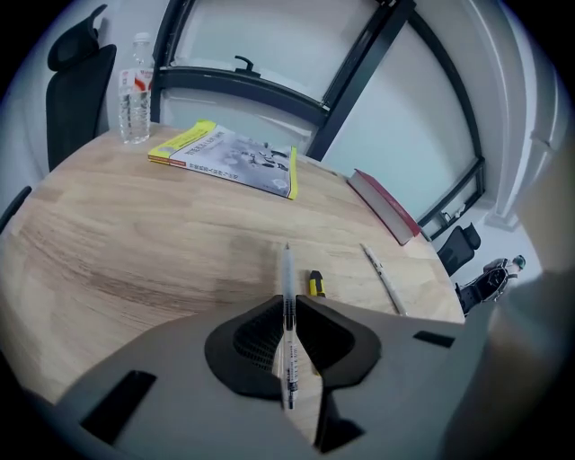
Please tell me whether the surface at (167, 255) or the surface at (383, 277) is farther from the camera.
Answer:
The surface at (383, 277)
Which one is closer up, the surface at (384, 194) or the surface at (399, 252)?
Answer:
The surface at (399, 252)
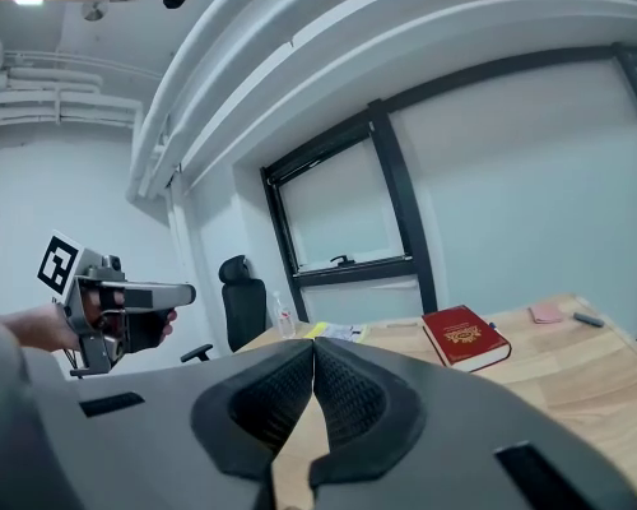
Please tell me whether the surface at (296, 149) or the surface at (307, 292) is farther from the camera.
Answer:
The surface at (307, 292)
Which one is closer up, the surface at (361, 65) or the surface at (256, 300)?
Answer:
The surface at (361, 65)
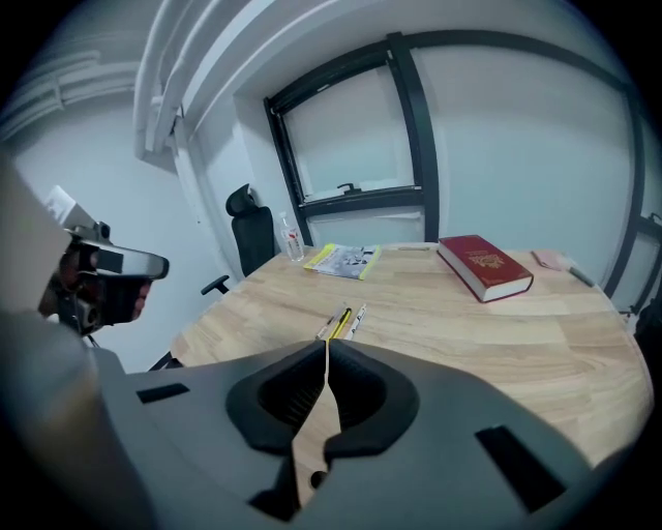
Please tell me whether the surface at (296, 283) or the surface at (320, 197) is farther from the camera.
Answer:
The surface at (320, 197)
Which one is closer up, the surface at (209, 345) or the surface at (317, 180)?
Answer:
The surface at (209, 345)
